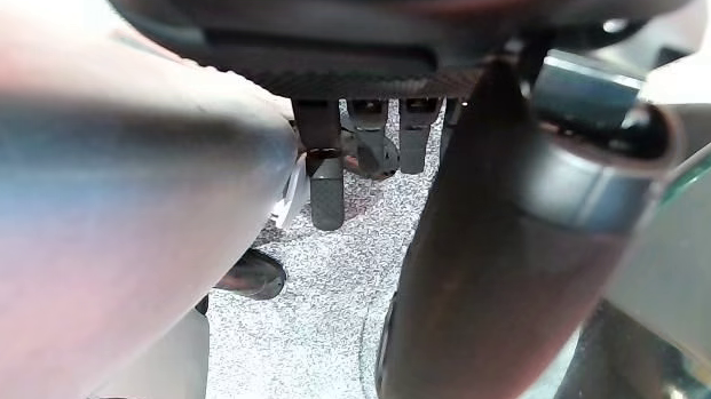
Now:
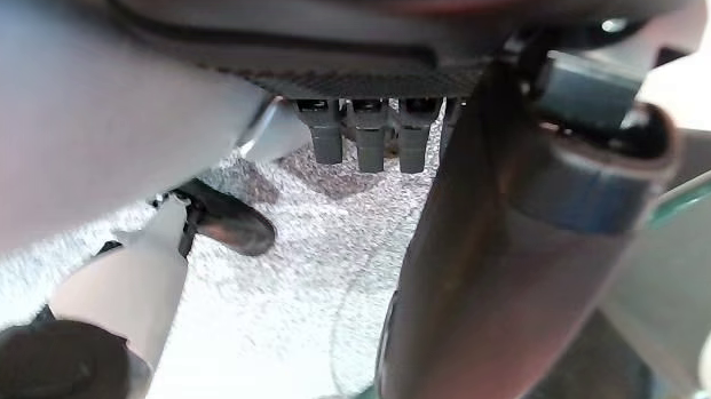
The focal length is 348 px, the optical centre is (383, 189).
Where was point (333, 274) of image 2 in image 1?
[349, 301]
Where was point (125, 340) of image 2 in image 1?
out of view
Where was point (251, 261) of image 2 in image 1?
[266, 303]
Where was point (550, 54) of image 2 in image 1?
on the gripper
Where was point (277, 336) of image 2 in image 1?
[305, 373]
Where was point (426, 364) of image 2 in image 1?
on the gripper
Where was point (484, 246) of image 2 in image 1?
on the gripper
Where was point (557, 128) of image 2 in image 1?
on the gripper
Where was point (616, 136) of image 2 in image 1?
on the gripper
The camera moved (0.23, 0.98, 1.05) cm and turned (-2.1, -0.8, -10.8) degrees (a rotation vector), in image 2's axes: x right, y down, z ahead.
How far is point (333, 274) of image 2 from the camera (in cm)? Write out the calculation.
In image 1: (349, 301)
Lens distortion: small
With the camera's turn undone = (349, 301) rotated by (2.1, 0.8, 10.8) degrees = (335, 279)
Parallax in y = 279 − 274 = 5 px, too small to triangulate
Estimated depth ≈ 58.4 cm
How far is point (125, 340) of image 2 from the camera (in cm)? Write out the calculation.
In image 1: out of view, so can't triangulate
Estimated depth ≈ 24.7 cm
